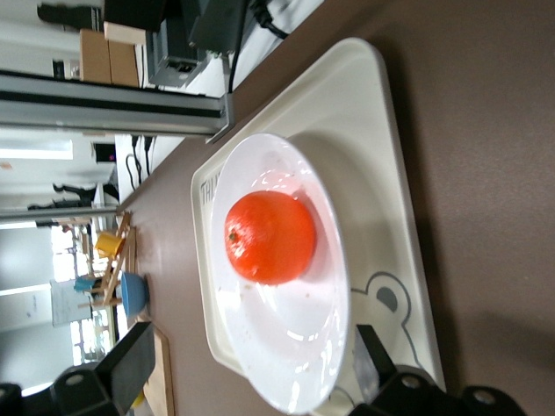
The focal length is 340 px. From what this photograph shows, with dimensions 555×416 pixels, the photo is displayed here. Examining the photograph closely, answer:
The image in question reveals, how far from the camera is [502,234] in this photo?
0.16 meters

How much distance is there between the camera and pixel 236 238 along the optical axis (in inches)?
10.06

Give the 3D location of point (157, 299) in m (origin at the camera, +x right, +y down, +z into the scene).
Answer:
(-0.297, 0.227, 0.840)

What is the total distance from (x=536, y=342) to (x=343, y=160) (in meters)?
0.15

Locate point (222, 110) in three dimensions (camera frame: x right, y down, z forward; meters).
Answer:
(-0.065, -0.117, 0.405)

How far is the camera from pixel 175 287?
2.229 ft

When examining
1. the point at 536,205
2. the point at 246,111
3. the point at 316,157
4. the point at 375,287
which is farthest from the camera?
the point at 246,111

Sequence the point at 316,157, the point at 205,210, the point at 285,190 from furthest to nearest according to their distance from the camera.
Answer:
the point at 205,210 > the point at 285,190 > the point at 316,157

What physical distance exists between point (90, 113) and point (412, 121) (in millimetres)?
308

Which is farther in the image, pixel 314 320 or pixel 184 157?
pixel 184 157

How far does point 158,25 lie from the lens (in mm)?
465

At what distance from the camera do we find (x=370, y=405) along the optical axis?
3.47 inches

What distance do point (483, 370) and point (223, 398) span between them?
1.355ft

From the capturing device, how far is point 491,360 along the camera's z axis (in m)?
0.16

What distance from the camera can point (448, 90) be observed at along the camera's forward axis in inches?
6.89

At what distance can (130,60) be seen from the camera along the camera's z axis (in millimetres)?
893

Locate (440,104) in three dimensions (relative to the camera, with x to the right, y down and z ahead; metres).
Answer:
(0.087, -0.055, 0.179)

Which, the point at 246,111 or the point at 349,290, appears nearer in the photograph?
the point at 349,290

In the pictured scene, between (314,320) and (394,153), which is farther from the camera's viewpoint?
(314,320)

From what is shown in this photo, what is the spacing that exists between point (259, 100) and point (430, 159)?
8.15 inches

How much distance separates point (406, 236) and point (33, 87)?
34.7cm

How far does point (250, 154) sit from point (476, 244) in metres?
0.19

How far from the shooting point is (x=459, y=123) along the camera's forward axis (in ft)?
0.56
